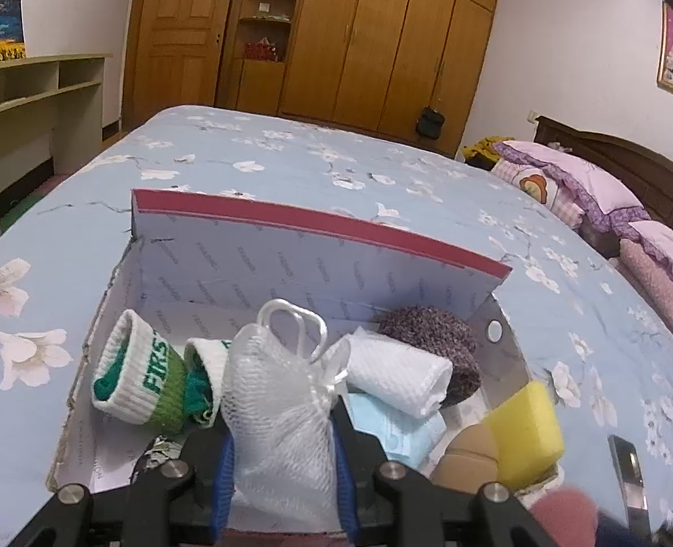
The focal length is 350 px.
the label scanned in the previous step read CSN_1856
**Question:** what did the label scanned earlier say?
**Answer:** CSN_1856

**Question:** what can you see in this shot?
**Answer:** an open box of small items, a bed, pillows, wooden cupboards, a phone-like device and a gripper

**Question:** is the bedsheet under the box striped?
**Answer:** no, it has a floral pattern

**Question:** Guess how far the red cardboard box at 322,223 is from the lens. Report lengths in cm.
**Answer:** 21.5 centimeters

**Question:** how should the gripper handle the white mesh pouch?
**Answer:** hold it gently by the gathered top so the mesh doesn't snag or tear.

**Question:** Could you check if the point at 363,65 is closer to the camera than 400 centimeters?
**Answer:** Yes

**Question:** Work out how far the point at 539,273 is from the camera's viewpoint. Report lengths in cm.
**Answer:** 60.0 centimeters

